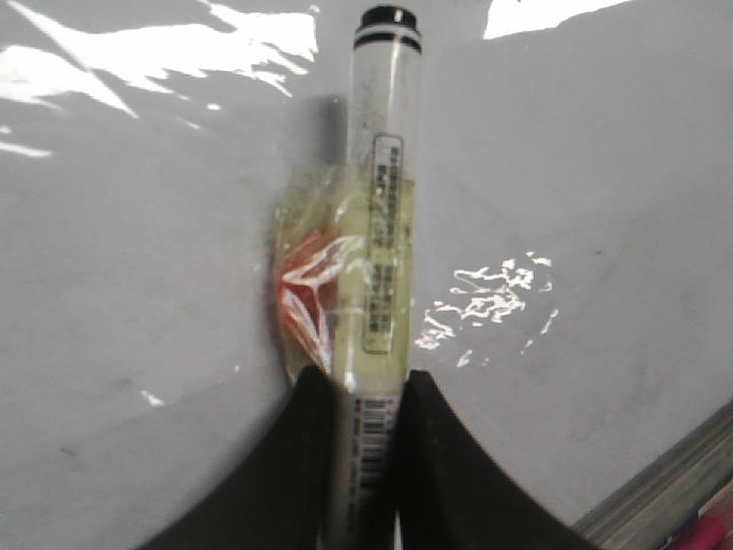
The depth of the surface at (272, 240) is twelve centimetres.
The surface at (568, 382) is farther from the camera than the surface at (231, 144) by five centimetres.
The estimated depth of the surface at (9, 340) from the camera is ten centimetres.
